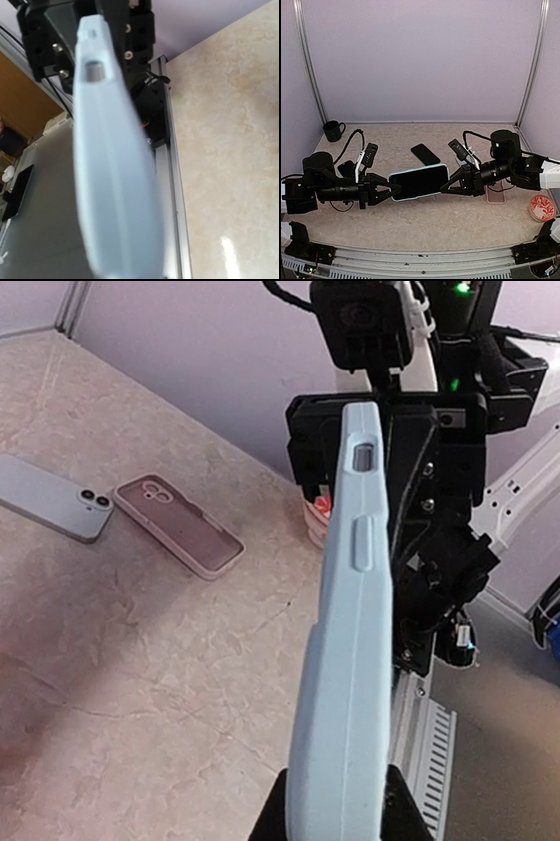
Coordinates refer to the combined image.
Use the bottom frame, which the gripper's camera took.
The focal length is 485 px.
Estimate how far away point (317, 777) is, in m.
0.057
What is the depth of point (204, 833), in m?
0.285
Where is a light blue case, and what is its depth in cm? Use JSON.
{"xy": [349, 670], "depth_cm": 6.7}
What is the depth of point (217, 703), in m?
0.375
